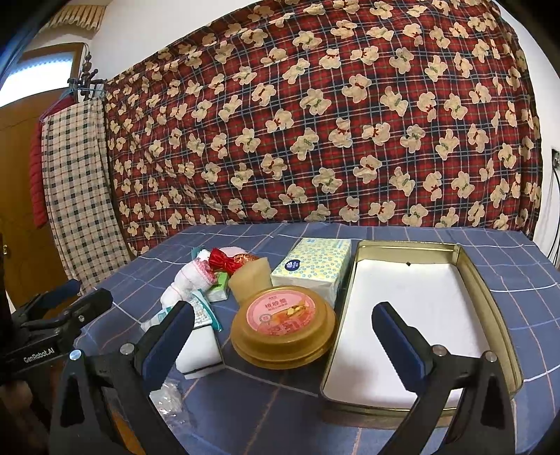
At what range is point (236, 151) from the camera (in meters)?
0.55

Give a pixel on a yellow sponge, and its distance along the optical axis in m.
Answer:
(252, 278), 0.278 m

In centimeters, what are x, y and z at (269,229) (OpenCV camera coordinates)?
(-3.7, -3.2, 60.1)

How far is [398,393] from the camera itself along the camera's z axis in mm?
144

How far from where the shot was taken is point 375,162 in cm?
46.9

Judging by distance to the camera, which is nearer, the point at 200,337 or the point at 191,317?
the point at 191,317

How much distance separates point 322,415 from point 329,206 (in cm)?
49.8

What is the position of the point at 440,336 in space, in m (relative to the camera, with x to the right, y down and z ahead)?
(0.190, 0.114, 0.187)

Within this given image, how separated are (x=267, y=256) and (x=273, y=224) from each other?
19.5 centimetres

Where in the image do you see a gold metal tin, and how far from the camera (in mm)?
[413,315], 231 mm

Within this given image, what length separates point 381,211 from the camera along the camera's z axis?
20.84 inches

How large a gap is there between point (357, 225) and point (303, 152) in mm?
246

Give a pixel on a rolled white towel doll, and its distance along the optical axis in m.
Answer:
[189, 280], 0.289 m

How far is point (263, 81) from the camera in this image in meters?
0.46

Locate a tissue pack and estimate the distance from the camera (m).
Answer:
(313, 268), 0.290 m

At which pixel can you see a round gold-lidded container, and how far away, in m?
(284, 326), 0.201 m

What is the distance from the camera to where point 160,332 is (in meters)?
0.07

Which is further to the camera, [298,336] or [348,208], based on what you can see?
[348,208]

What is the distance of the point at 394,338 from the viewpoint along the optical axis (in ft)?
0.26

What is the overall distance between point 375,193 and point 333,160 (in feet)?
0.46

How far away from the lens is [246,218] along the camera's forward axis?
0.67 metres

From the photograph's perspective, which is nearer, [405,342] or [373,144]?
[405,342]
